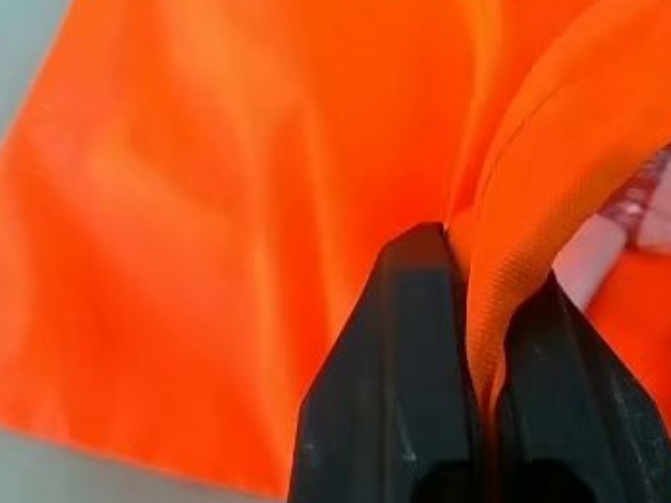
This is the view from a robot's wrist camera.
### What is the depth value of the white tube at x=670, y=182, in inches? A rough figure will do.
6 inches

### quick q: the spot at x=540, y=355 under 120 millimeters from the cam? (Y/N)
Y

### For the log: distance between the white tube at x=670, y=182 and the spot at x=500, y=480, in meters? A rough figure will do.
0.10 meters

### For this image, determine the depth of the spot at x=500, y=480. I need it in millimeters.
65 millimeters

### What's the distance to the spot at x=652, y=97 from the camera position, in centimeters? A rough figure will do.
7 centimeters

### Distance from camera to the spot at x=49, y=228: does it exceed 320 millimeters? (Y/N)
N

